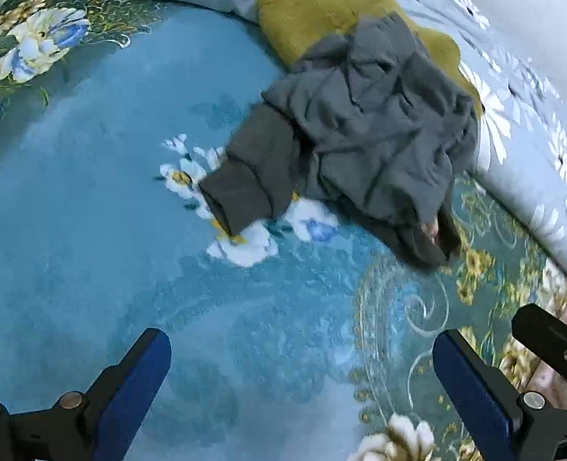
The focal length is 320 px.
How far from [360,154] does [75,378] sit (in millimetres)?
386

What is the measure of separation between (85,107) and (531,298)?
2.767ft

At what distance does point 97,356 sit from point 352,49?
0.44 metres

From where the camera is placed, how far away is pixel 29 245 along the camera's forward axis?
0.853 feet

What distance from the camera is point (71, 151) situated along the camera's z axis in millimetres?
311

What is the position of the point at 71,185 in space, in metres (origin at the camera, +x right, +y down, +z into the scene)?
(-0.231, -0.050, 0.298)

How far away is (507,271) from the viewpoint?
513 mm

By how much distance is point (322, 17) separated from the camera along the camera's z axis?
1.365ft

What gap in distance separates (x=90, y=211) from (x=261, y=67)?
1.030 feet

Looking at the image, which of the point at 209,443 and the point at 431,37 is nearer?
the point at 209,443

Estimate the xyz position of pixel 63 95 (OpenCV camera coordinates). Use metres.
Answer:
(-0.286, -0.176, 0.325)

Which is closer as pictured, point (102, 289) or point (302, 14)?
point (102, 289)

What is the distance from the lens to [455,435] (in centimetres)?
37.7

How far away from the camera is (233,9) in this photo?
0.46 meters

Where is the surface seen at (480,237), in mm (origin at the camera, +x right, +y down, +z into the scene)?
(350, 10, 503)

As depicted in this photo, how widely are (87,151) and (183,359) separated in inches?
9.93

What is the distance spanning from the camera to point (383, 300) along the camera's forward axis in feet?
1.30

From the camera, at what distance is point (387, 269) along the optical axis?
0.41 meters

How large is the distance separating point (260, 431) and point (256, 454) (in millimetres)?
29

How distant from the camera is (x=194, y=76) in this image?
1.317ft
